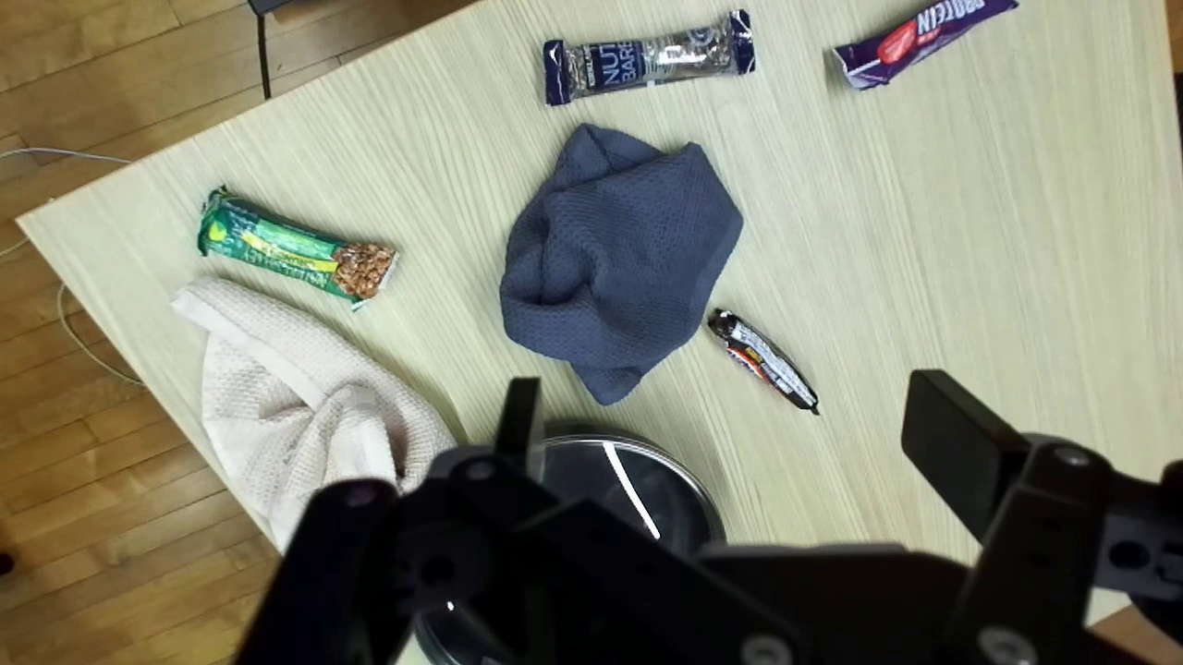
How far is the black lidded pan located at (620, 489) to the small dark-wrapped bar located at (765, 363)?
Straight line: 17.8 centimetres.
